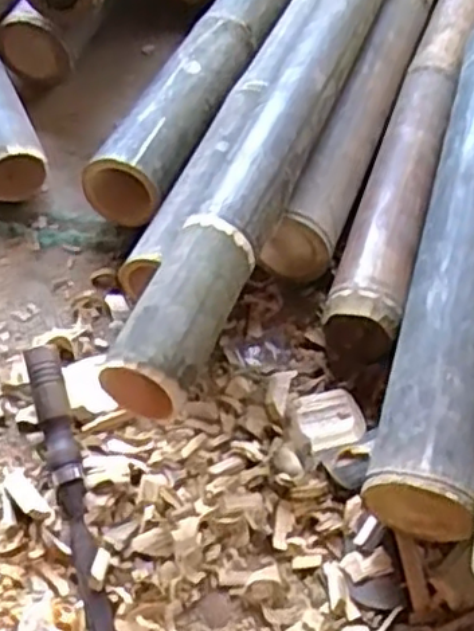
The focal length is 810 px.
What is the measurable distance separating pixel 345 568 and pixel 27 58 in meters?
0.568

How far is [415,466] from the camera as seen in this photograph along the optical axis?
523 mm

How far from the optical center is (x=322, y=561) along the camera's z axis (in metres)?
0.571

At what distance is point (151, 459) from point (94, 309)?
0.141 metres

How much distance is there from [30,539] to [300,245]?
1.023 ft

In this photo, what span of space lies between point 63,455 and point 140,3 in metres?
0.561

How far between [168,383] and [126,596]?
0.149 meters

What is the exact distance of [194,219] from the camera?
59.1cm

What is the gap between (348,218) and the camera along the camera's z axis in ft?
2.328

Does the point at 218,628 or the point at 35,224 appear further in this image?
the point at 35,224

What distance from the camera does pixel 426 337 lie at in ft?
1.923

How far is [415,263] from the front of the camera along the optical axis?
0.656m

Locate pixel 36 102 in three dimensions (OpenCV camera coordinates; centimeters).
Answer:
(-20.4, -21.7, 82.0)

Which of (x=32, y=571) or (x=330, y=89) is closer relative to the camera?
(x=32, y=571)

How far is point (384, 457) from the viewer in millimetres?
542

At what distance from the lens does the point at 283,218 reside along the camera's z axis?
25.66 inches

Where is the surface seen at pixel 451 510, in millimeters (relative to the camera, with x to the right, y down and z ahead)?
(139, 126, 532)

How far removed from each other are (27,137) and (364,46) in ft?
1.110

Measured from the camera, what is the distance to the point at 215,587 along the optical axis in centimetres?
55.4

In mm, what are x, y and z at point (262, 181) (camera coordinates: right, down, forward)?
(19, -101, 612)
